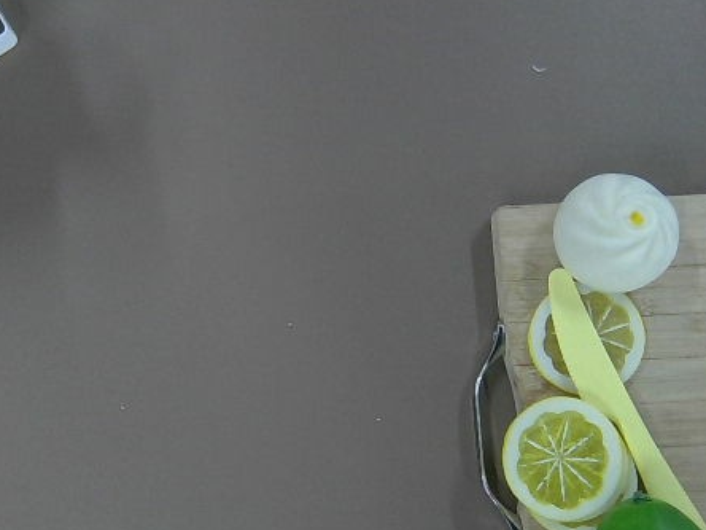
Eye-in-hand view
Tell me how far into the scene the bun sits, measured from the camera. Roughly is fine. Write numbers in words. Write 'none' for anything that's not in the picture.
=> thirty-six centimetres
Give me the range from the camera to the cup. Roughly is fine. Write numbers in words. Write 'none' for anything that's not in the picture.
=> none
Is the camera more than 100 centimetres away from the point at (299, 7)? Write 1 for yes and 0 for no.
=> 0
Depth estimate for the point at (252, 188), please. Roughly is fine. Write numbers in words.
=> forty-two centimetres
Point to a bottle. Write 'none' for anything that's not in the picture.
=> none
